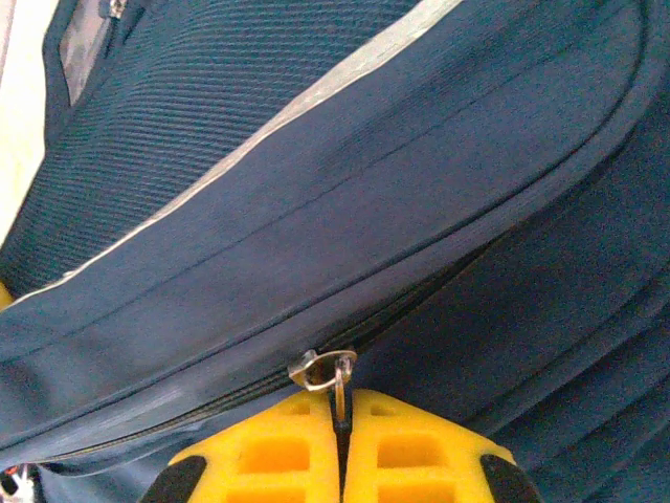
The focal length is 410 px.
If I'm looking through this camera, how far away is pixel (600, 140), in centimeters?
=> 7.2 centimeters
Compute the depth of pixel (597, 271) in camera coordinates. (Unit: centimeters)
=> 8.3 centimeters
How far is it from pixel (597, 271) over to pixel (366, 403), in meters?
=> 0.054 meters
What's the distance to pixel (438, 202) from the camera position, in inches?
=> 3.0 inches
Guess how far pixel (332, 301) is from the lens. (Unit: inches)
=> 3.2 inches
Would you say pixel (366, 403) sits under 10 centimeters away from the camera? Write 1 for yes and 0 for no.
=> 1
